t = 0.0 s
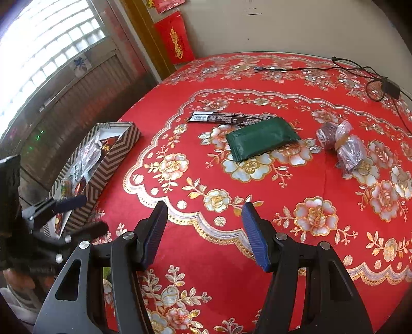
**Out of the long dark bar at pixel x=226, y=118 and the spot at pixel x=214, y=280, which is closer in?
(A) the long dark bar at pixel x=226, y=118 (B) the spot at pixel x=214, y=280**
(B)

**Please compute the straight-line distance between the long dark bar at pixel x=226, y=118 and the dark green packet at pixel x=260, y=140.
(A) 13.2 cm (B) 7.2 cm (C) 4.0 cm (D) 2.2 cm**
(B)

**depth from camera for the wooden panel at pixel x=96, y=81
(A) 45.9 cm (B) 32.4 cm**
(A)

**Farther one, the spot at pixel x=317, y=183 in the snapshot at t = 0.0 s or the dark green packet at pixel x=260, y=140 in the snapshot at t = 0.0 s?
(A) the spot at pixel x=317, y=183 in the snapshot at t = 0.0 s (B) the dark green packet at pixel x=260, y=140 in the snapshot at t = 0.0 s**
(B)

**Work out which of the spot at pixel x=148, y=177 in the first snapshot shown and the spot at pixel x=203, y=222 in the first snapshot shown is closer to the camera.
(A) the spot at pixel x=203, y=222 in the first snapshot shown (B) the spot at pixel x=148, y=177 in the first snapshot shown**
(A)

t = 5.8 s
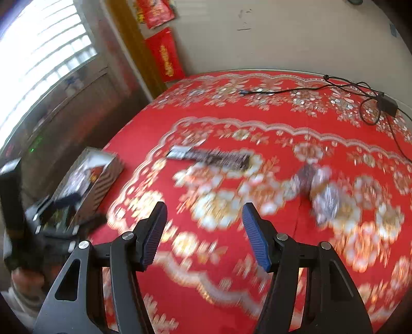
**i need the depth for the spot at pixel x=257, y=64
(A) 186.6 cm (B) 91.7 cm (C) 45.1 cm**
(C)

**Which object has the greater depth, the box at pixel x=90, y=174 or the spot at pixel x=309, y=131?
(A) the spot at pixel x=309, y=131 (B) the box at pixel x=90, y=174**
(B)

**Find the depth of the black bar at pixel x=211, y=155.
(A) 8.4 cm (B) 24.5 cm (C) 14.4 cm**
(B)

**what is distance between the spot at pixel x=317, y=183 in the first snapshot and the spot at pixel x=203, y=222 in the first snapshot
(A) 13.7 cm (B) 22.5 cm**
(A)

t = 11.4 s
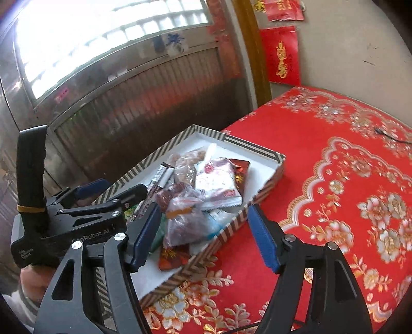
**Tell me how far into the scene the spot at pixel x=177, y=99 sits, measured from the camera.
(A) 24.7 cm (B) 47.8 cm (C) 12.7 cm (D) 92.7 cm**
(B)

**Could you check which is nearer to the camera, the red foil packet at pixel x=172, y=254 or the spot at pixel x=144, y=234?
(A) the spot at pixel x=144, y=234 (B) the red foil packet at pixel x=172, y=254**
(A)

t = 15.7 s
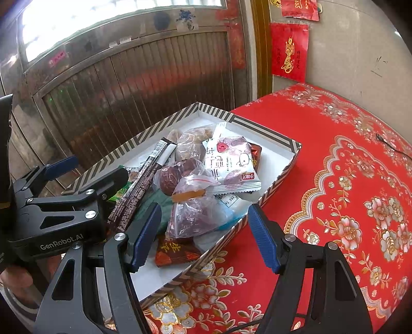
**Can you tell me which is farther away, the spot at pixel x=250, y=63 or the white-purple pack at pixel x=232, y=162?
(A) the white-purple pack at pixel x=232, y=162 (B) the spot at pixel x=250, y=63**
(B)

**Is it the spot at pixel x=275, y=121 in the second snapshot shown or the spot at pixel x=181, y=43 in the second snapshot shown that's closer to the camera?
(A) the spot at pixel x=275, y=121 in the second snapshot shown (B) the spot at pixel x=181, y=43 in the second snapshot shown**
(A)

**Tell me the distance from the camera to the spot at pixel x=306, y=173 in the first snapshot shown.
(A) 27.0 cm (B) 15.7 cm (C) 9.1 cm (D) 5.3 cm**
(B)

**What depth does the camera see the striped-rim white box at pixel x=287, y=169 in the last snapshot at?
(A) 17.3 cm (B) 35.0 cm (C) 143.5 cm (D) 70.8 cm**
(A)

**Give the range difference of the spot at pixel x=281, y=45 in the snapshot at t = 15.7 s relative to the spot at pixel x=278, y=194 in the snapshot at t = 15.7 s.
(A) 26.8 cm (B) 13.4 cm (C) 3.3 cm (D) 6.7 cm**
(A)

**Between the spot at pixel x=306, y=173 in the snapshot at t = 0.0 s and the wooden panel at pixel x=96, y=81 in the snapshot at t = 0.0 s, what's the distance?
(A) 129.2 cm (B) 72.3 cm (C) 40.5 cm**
(B)

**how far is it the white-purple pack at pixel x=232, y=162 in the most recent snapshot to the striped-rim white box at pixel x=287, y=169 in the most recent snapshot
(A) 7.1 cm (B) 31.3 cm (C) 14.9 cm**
(A)

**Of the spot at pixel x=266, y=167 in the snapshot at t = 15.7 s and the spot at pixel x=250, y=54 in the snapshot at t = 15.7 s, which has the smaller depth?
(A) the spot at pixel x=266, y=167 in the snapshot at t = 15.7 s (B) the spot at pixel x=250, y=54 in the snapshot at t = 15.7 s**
(A)

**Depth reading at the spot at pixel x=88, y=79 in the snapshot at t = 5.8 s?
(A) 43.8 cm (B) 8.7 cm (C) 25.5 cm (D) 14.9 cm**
(A)

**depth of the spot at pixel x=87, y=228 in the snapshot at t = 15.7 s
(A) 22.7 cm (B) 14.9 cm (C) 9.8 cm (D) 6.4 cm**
(D)

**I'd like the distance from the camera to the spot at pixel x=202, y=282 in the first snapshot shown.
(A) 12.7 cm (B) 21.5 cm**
(A)

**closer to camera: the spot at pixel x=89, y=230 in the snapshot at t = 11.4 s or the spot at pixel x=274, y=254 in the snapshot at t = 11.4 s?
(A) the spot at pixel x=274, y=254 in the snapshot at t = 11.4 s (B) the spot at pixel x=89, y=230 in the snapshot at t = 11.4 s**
(A)

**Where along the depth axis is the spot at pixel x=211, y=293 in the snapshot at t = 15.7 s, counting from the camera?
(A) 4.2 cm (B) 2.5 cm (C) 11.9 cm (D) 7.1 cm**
(C)

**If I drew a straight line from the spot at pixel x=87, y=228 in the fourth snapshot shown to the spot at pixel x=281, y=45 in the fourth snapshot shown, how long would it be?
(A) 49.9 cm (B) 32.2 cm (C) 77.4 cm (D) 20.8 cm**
(C)

